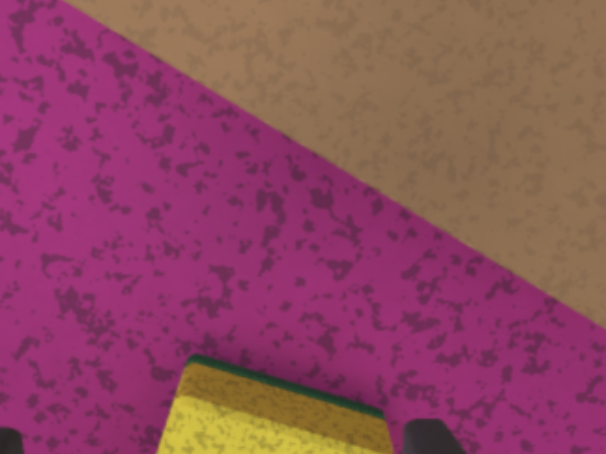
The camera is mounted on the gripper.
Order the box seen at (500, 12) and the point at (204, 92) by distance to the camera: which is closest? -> The box seen at (500, 12).
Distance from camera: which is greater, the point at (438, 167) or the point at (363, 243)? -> The point at (363, 243).
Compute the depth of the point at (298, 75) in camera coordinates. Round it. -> 18 centimetres.
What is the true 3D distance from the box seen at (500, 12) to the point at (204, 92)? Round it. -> 9 centimetres.
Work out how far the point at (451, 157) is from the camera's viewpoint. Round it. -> 18 centimetres.
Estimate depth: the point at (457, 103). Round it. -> 18 centimetres.
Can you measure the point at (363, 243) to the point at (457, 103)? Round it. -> 6 centimetres.
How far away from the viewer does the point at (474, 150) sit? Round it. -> 18 centimetres.
